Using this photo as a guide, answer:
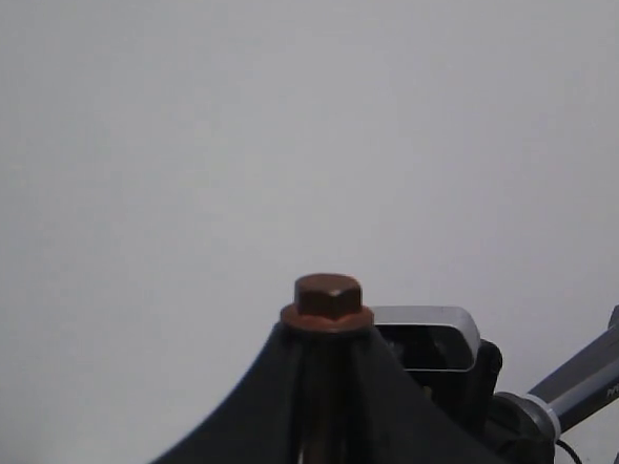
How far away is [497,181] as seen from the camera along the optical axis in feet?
1.927

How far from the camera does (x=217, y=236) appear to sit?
645 millimetres

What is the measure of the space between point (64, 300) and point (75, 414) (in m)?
0.167

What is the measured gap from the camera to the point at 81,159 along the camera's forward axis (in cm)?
64.1

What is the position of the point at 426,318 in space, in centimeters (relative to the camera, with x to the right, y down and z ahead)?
(5.6, 4.1, 25.0)

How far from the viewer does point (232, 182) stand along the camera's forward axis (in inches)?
24.60

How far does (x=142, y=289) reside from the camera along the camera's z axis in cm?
67.5

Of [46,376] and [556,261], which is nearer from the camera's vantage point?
[556,261]

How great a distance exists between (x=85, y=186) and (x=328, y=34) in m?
0.349

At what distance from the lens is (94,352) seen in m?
0.706

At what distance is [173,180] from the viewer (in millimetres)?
633

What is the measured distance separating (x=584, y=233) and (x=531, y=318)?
117mm

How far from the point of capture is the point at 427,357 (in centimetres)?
24.9

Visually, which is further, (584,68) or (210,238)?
(210,238)

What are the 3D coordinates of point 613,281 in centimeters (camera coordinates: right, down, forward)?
(34.9, 5.7, 60.2)

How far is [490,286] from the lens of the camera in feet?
2.037

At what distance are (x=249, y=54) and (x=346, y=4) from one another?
0.120 m

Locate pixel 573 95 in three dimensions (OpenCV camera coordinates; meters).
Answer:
(0.282, -0.147, 0.554)

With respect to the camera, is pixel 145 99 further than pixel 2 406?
No

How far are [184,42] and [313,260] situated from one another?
29.6cm

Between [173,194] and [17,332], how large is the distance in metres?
0.300
